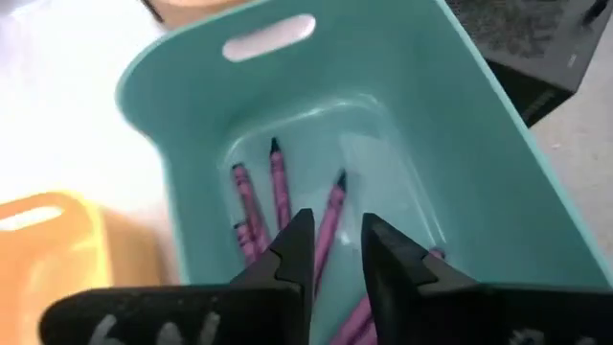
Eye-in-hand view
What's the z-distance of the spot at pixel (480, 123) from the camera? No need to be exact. ~123 mm
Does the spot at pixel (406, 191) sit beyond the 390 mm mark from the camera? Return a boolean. false
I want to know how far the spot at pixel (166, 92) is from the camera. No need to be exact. ~153 mm
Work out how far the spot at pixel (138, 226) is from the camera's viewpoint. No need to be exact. ~184 mm
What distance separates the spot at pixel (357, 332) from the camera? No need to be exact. ~163 mm
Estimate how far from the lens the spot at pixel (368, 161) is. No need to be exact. ~195 mm
